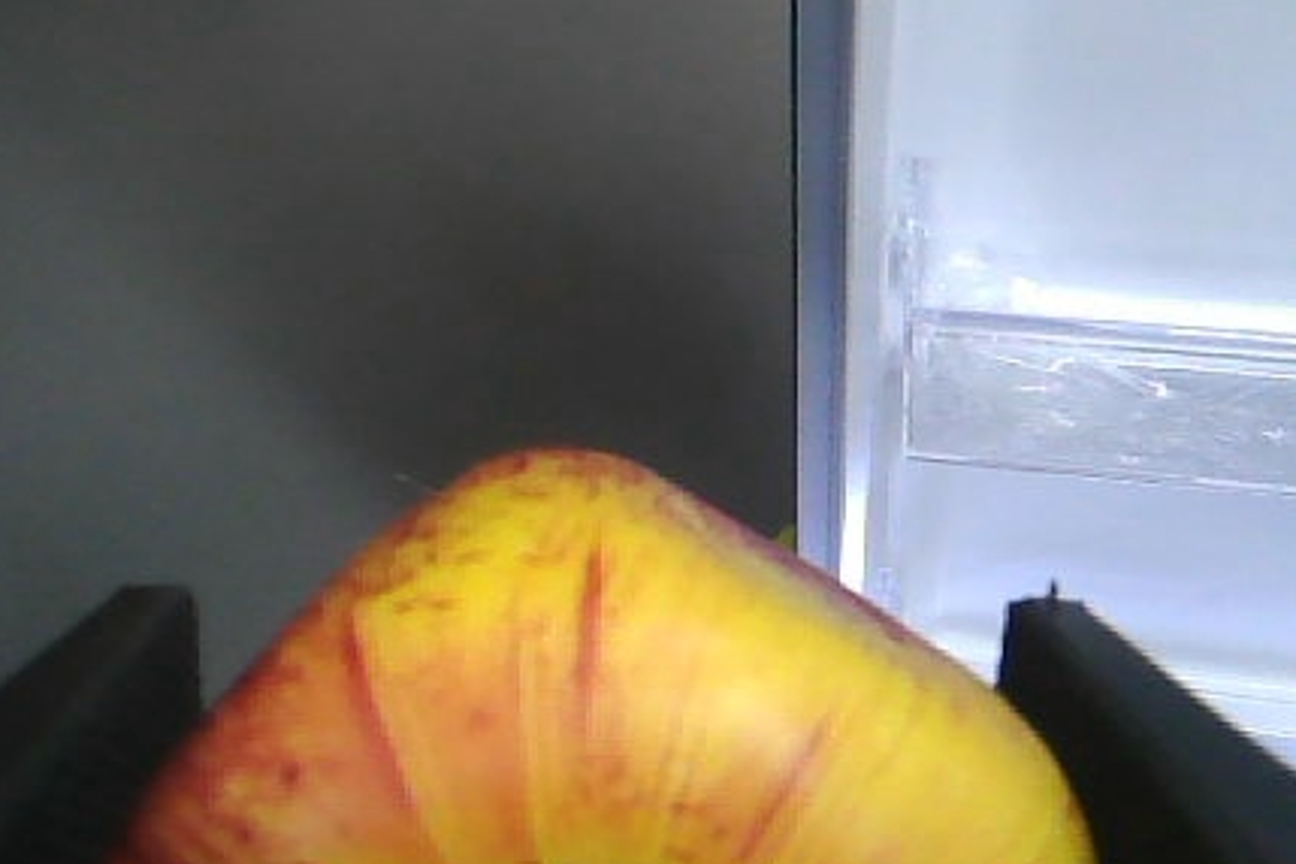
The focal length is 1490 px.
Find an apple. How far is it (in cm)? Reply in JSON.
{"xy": [587, 805], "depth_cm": 8.3}
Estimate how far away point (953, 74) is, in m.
0.517
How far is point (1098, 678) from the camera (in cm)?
10.5
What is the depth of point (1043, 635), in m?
0.112
